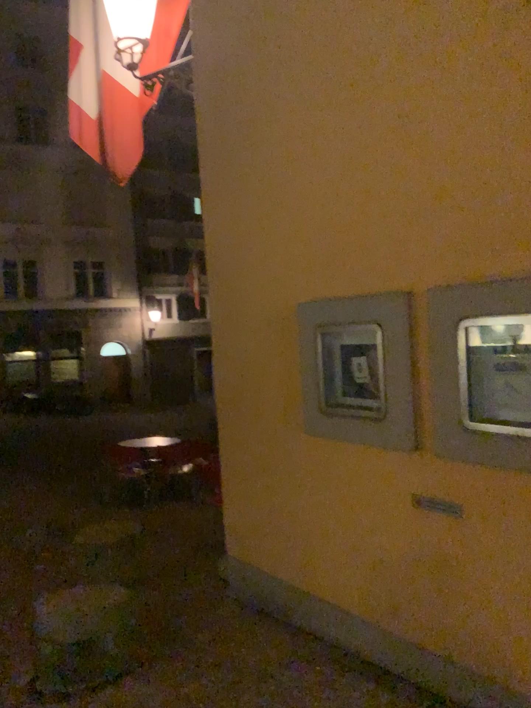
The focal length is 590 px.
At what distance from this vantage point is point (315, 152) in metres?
3.01

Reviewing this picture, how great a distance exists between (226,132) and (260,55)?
0.48 metres

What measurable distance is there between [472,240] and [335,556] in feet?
5.74

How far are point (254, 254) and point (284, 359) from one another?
658 mm

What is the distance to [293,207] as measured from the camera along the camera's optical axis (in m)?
3.17

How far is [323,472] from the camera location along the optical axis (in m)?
3.11

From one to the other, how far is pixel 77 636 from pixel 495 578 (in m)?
2.02

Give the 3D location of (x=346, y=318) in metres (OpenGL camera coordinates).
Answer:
(0.39, 0.14, -2.85)

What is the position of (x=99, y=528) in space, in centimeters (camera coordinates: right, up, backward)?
(-126, -139, -452)

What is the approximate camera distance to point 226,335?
372 cm

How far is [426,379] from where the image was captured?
248 centimetres

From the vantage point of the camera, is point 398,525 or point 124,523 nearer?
point 398,525

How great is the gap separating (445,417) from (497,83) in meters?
1.30

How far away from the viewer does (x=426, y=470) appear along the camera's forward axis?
8.41 feet

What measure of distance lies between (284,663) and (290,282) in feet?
6.40

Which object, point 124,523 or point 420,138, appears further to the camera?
point 124,523

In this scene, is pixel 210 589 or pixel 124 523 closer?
pixel 210 589

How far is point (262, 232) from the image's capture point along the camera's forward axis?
3.39 m

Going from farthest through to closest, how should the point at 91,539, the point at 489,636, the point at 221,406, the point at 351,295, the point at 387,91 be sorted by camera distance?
the point at 91,539 → the point at 221,406 → the point at 351,295 → the point at 387,91 → the point at 489,636

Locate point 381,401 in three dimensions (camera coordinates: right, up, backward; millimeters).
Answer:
(532, -248, -2674)

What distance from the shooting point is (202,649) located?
124 inches

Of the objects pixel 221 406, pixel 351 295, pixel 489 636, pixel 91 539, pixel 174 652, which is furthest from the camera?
pixel 91 539

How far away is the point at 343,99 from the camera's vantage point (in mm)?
2824
